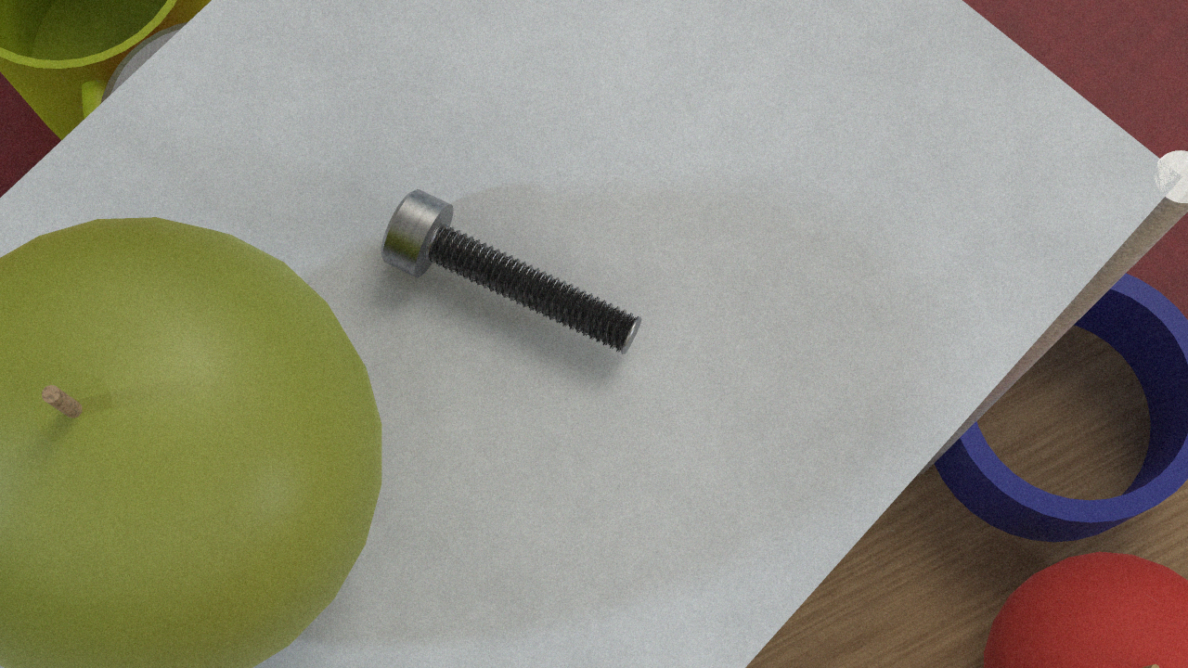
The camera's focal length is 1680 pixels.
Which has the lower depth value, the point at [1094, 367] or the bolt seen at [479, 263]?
the bolt seen at [479, 263]
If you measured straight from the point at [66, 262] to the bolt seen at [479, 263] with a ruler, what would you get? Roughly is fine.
8 cm
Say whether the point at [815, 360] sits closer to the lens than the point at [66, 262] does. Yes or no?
no
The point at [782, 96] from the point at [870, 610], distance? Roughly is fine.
32 cm
